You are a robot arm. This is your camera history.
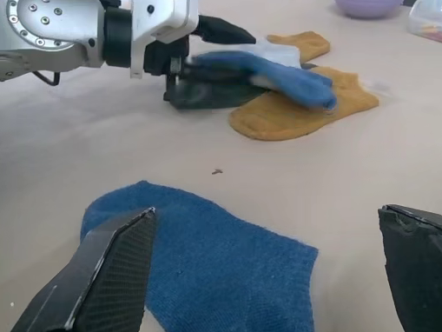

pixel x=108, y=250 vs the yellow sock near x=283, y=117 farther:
The yellow sock near x=283, y=117
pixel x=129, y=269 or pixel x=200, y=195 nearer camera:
Pixel x=129, y=269
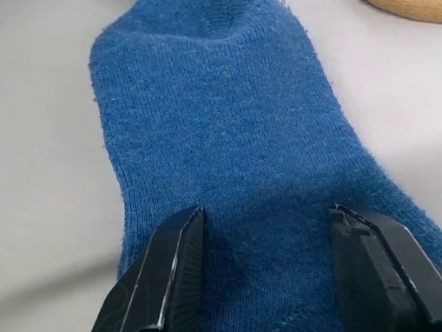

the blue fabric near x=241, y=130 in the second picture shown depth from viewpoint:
104 millimetres
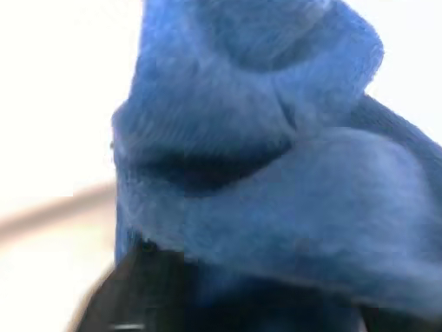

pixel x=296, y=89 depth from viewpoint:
62 millimetres
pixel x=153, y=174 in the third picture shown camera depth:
64 millimetres
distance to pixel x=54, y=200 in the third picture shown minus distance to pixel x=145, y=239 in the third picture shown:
44 millimetres
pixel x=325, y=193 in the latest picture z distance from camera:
53 millimetres
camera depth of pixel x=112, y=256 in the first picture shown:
71 millimetres
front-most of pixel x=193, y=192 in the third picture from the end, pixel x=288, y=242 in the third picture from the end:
Pixel x=288, y=242 in the third picture from the end
